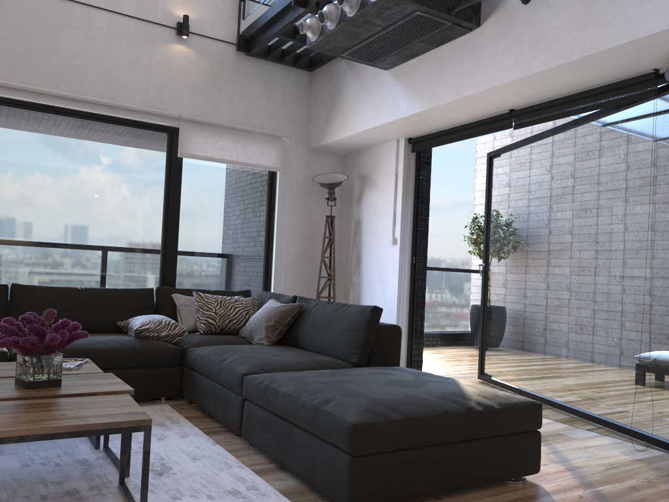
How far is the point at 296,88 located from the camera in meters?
5.51

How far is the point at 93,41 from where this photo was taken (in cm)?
457

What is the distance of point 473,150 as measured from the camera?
141 feet

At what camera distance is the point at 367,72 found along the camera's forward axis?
4750mm

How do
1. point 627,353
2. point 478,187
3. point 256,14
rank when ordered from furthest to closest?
point 478,187
point 256,14
point 627,353

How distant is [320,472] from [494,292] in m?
3.25

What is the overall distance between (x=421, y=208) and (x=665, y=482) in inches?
115

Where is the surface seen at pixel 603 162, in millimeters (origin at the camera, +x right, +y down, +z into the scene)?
(1767, -640, 3807)

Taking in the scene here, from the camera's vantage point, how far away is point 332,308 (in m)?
3.64

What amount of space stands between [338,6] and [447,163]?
133ft

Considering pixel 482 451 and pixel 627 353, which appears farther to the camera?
pixel 627 353

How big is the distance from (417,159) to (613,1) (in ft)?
7.32

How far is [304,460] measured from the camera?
230 centimetres

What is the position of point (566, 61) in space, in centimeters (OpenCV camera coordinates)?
(124, -106, 310)

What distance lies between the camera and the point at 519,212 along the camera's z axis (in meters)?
4.74

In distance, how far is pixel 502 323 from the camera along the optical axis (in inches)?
193

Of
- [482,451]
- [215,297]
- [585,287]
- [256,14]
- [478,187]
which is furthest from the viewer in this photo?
[478,187]

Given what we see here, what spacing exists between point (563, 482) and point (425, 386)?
726mm

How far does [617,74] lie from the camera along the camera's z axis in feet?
10.6

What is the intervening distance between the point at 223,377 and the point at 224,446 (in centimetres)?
41

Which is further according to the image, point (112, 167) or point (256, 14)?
point (256, 14)

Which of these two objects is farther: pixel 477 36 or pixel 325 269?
pixel 325 269

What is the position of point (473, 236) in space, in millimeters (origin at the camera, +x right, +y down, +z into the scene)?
(2069, -350, 8592)
